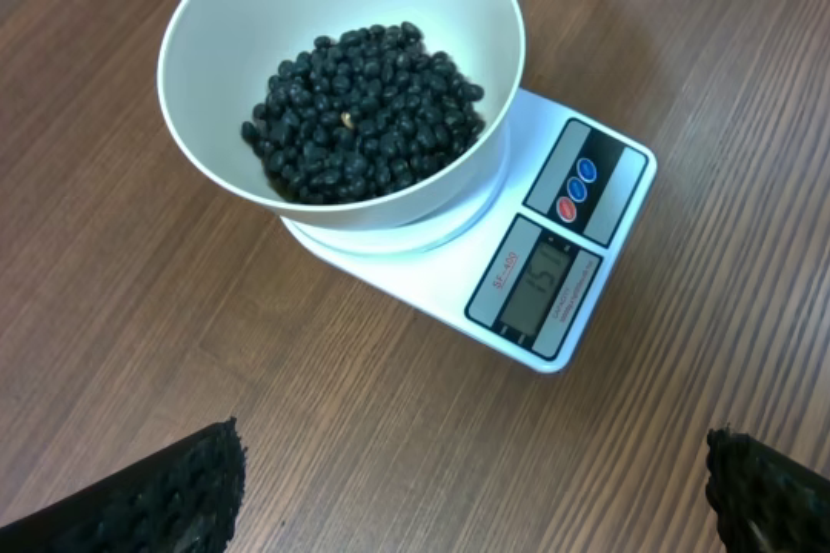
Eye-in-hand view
(1) Up or down, going by the wrist camera, to point the end effector at the bowl seen at (231, 37)?
Solution: up
(2) Horizontal alignment with the display seen at (524, 312) requires moving which way, left or right?
Solution: right
(3) How far back from the lens is the bowl seen at (231, 37)? I need it in millimetres.
Solution: 258
(4) Checking alignment with the bowl seen at (231, 37): does the arm go left or right?
Solution: left
(5) How much left-right adjustment before the fingers are lined up with the scale seen at (501, 263)? I need it in millimetres.
Solution: right by 8
(6) How much approach distance remains between the fingertips and the display seen at (524, 312)? I need it in millimetres.
Solution: 167
(7) If we only count the gripper's forward direction, how far is the scale seen at (501, 263) from the fingertips? I need it in millimetres.
Solution: 184
